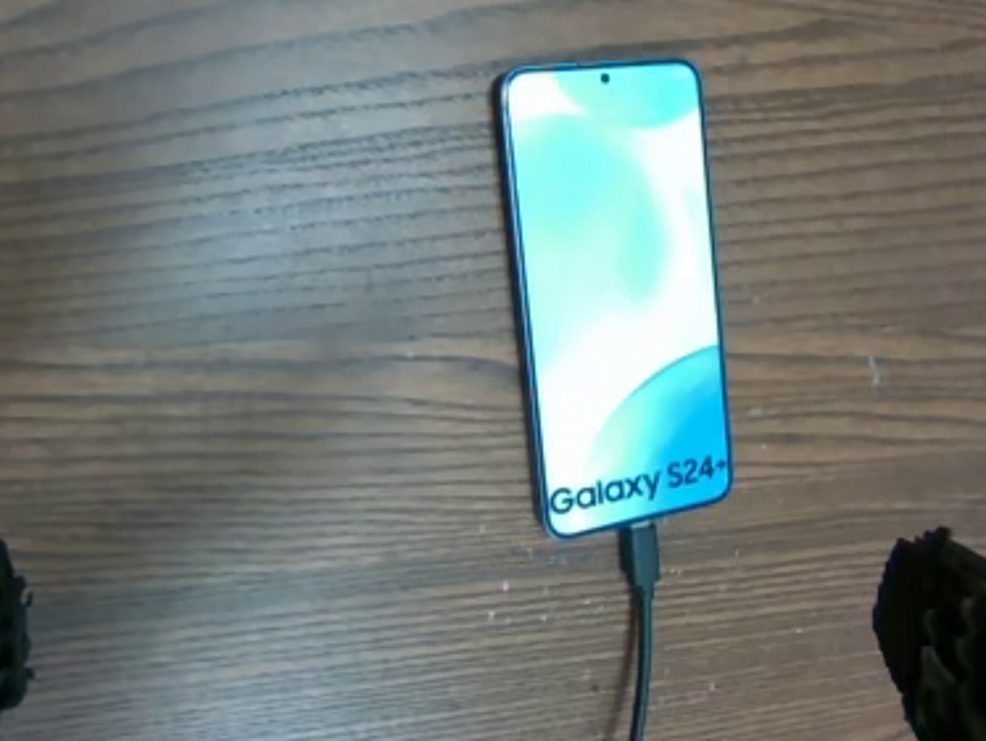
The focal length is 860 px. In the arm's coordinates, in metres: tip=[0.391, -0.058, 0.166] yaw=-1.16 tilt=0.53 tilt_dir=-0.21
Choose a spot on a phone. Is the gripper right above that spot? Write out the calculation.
Phone: at (605, 141)
Where the gripper would land: (244, 378)
Error right in the picture ≈ 0.115 m
Error up in the picture ≈ 0.075 m
Picture right, in the arm's axes = (cos(yaw), sin(yaw)) = (cos(-1.16), sin(-1.16)) = (0.399, -0.917)
Picture up, in the arm's axes = (-sin(yaw), cos(yaw)) = (0.917, 0.399)
Move = error right * picture right + error up * picture up = 0.115 * (0.399, -0.917) + 0.075 * (0.917, 0.399) = (0.115, -0.076) m
Goal = tip + move = (0.391, -0.058) + (0.115, -0.076) = (0.506, -0.134) m
Distance to move = sqrt(0.115^2 + (-0.076)^2) = 0.138 m
Lined up (within 0.02 m)? 0.138 >= 0.02, so no
